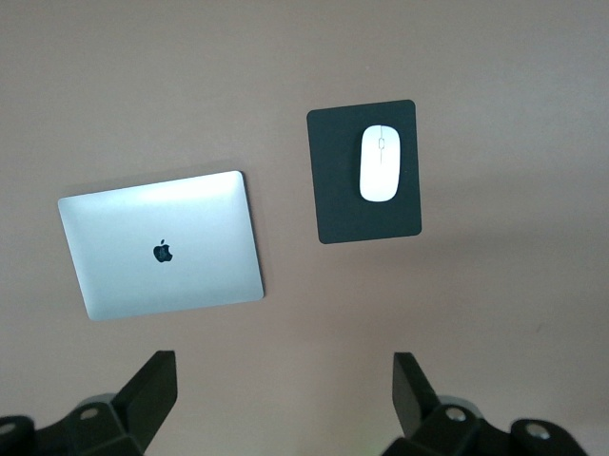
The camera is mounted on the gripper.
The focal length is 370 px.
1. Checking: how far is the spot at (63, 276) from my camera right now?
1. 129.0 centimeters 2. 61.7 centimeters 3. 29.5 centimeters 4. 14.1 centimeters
2
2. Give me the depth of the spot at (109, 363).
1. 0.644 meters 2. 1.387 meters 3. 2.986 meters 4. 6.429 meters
1
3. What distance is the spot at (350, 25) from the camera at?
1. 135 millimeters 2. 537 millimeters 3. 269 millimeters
2
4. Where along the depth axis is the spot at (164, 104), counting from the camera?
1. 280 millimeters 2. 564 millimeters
2
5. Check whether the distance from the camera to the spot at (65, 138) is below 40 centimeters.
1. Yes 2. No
2
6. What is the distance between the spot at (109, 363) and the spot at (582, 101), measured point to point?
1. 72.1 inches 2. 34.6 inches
2
